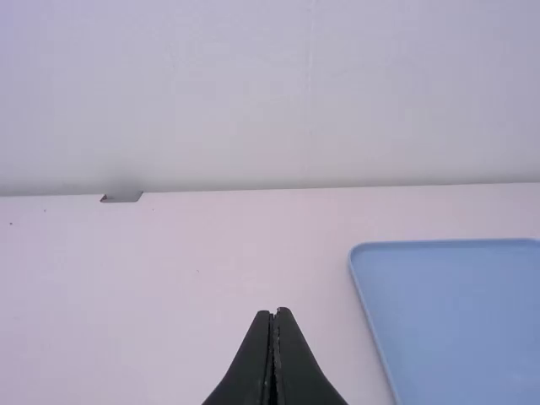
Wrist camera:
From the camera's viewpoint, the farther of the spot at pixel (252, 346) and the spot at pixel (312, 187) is the spot at pixel (312, 187).
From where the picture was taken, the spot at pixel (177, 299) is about 364 mm away.
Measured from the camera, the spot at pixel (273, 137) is 563 mm away.
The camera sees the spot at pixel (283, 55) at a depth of 499 mm.
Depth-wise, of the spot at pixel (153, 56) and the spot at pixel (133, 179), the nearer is the spot at pixel (153, 56).
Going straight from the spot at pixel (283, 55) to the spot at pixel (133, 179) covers 336 mm.
